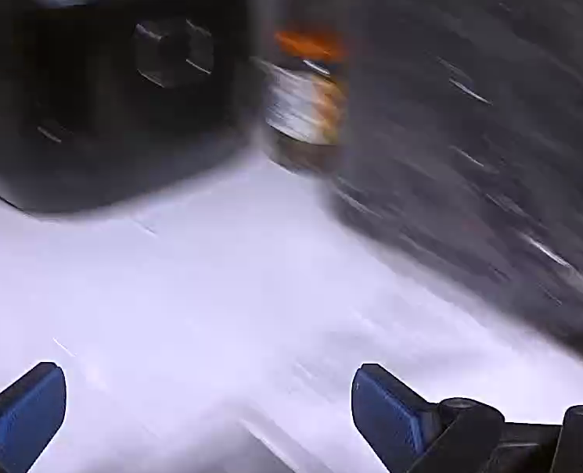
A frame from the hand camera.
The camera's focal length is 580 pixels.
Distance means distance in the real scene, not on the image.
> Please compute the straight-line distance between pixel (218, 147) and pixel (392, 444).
Roughly 15 inches.
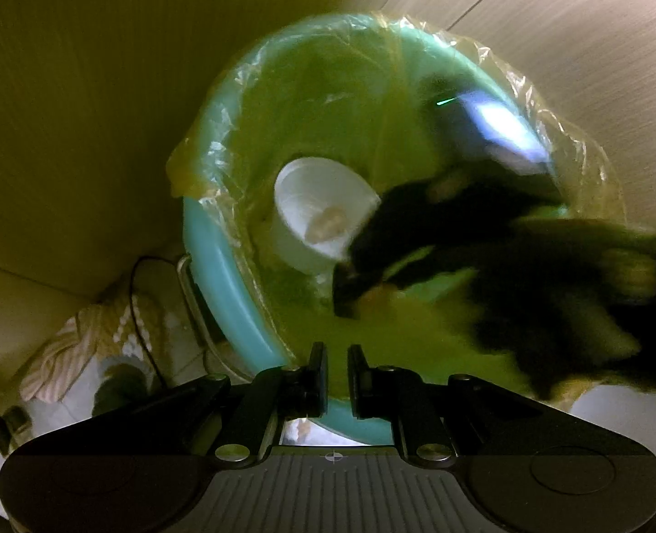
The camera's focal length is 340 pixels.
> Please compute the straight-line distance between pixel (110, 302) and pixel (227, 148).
Roughly 16 inches.
